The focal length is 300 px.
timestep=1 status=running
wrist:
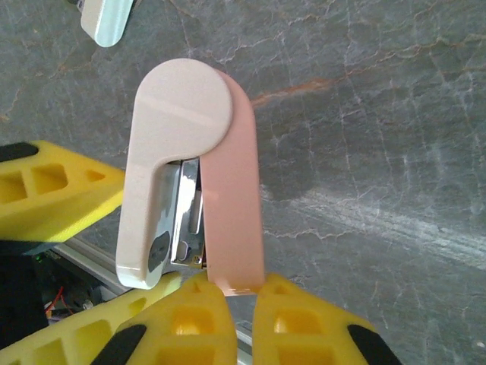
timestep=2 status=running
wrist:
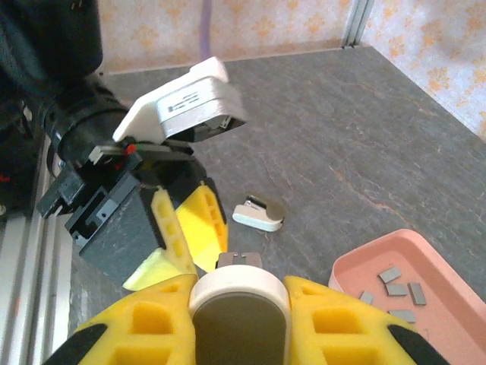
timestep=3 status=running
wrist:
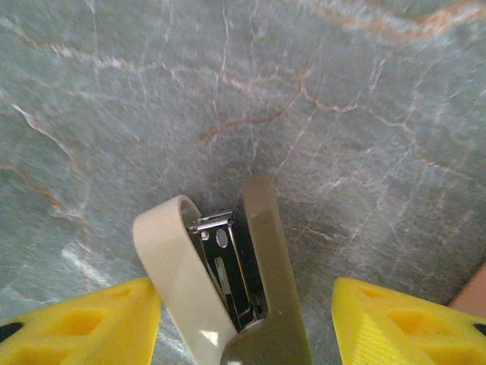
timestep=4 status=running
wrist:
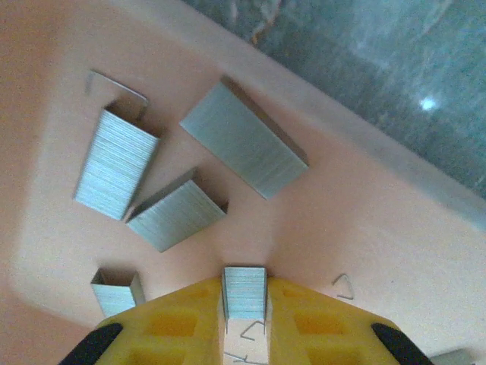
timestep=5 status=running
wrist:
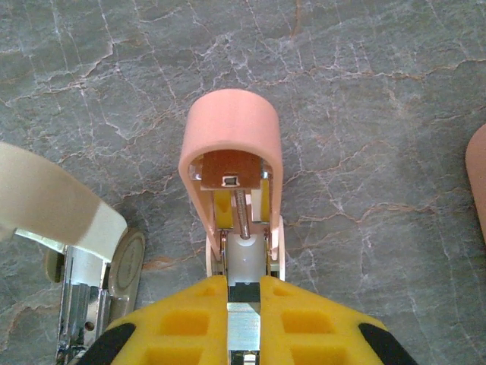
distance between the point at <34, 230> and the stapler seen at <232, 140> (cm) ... 4.7
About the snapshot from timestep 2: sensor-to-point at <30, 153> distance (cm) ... 42.8
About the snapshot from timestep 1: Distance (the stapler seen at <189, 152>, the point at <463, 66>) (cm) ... 11.7
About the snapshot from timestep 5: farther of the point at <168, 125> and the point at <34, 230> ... point at <168, 125>
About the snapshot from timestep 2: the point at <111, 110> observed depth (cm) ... 20.7
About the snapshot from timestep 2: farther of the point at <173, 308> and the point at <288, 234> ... point at <288, 234>
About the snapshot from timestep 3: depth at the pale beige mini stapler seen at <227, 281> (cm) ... 8.6
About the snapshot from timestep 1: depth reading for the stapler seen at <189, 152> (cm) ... 7.6
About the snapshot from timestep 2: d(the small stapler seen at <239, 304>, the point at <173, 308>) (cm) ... 1.6
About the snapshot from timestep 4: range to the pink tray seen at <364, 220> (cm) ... 7.7
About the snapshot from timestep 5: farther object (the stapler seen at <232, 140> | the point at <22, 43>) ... point at <22, 43>
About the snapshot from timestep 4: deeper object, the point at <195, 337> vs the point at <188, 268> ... point at <188, 268>
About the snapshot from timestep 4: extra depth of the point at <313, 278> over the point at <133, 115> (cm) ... 2.6
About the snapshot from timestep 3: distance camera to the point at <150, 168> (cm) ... 10.1
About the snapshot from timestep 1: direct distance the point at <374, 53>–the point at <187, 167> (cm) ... 10.1
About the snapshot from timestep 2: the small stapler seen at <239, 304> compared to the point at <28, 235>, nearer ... small stapler seen at <239, 304>
